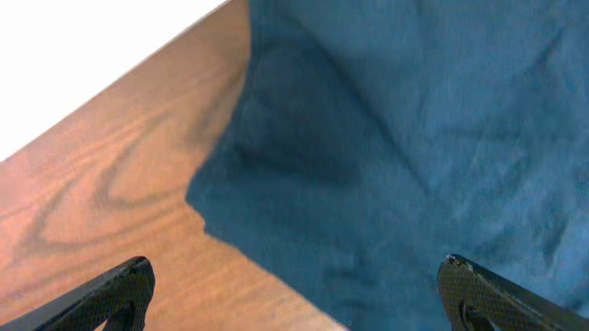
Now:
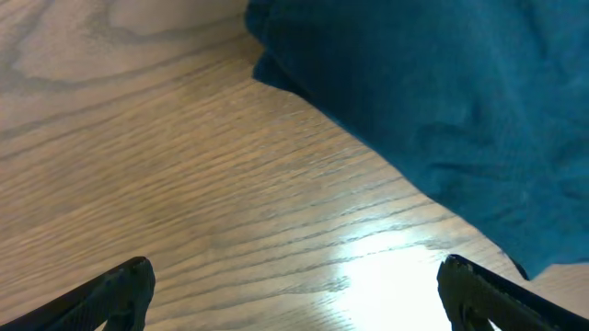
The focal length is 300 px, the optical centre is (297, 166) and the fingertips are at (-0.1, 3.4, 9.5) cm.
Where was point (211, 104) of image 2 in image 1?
[181, 251]
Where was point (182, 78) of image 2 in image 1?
[160, 231]
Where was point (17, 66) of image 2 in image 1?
[41, 235]
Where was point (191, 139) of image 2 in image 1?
[167, 280]
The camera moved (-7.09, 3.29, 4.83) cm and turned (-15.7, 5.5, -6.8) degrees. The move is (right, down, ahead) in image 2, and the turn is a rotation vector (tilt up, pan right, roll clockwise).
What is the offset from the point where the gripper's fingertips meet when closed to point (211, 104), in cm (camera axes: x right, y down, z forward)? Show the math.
In image 1: (181, 251)
Lens distortion: small
Without the rotation = (181, 251) rotated by (15.7, -5.5, 6.8) degrees = (146, 153)
Disparity in x = 146 - 211 = -65 px
Pixels from centre = 146 - 297 = -151 px
Depth = (focal length · move right - pixels from centre · move ahead) / disparity = (300 · (-7.09) - (-151) · 4.83) / (-65) = (-2127 - (-729.33)) / (-65) = -1397.67 / (-65) = 21.5 cm
Right of the camera = (x - centre x) · depth / focal length = (211 - 297) · 21.5 / 300 = -6.2 cm
Down from the camera = (y - centre y) · depth / focal length = (104 - 166) · 21.5 / 300 = -4.4 cm
Offset = (right, down, depth) - fingertips = (-6.2, -4.4, 21.5) - (-0.1, 3.4, 9.5) = (-6.1, -7.8, 12.0) cm
Is that point where the fingertips would close? no
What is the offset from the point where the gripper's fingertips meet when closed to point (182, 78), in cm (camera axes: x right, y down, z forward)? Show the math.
In image 1: (160, 231)
Lens distortion: small
Without the rotation = (160, 231) rotated by (15.7, -5.5, 6.8) degrees = (124, 130)
Disparity in x = 124 - 182 = -58 px
Pixels from centre = 124 - 297 = -173 px
Depth = (focal length · move right - pixels from centre · move ahead) / disparity = (300 · (-7.09) - (-173) · 4.83) / (-58) = (-2127 - (-835.59)) / (-58) = -1291.41 / (-58) = 22.3 cm
Right of the camera = (x - centre x) · depth / focal length = (182 - 297) · 22.3 / 300 = -8.5 cm
Down from the camera = (y - centre y) · depth / focal length = (78 - 166) · 22.3 / 300 = -6.5 cm
Offset = (right, down, depth) - fingertips = (-8.5, -6.5, 22.3) - (-0.1, 3.4, 9.5) = (-8.4, -9.9, 12.8) cm
Is that point where the fingertips would close? no
